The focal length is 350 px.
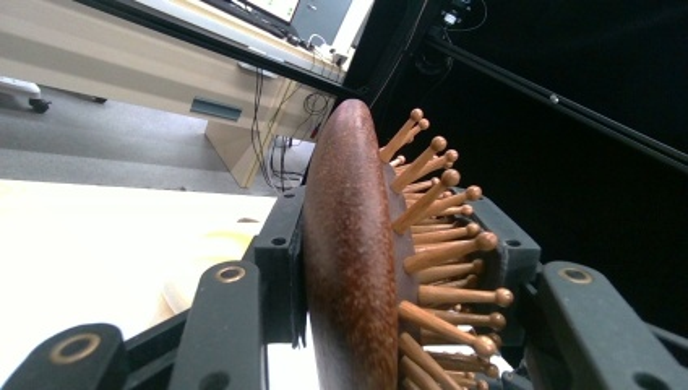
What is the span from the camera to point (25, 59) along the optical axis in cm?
106.4

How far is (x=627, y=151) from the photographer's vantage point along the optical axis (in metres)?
0.976

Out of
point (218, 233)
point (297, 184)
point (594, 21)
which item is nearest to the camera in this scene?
point (218, 233)

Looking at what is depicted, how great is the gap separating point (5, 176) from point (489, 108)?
1.680 metres

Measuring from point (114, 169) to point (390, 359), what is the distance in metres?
1.691

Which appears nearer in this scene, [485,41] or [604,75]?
[604,75]

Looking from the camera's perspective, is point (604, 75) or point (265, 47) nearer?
point (604, 75)

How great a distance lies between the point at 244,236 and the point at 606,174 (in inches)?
43.76

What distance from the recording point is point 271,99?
159.6 cm

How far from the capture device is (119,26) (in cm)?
112.7

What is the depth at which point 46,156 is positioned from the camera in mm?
1324

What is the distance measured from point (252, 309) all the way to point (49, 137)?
1.825m

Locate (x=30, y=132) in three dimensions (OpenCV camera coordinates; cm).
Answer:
(-125.5, -24.9, 139.2)

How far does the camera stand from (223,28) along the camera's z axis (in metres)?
1.278

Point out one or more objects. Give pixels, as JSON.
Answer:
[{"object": "pegs", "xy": [438, 244]}]

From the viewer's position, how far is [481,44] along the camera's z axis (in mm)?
1297

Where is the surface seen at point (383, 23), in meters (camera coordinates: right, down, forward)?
(0.149, -0.657, 1.345)

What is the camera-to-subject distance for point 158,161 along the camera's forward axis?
1649 mm
